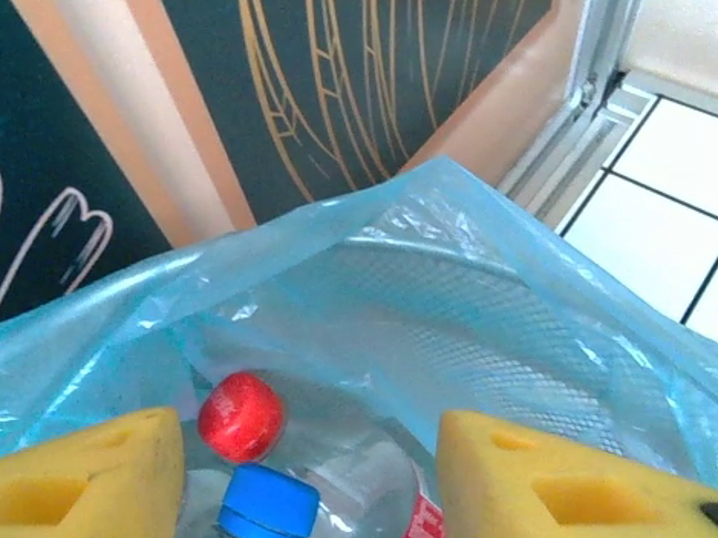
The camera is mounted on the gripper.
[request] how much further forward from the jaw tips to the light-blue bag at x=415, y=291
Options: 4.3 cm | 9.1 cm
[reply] 9.1 cm
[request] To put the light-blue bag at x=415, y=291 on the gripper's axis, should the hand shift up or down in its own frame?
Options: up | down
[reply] down
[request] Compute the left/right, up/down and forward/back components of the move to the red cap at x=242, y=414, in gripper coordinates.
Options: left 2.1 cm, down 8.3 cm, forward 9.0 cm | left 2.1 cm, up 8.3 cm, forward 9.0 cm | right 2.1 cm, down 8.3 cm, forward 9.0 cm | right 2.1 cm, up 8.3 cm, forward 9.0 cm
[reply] left 2.1 cm, down 8.3 cm, forward 9.0 cm
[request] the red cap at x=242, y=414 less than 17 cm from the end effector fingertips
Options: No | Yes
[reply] Yes
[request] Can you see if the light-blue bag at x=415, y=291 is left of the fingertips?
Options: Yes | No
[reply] No
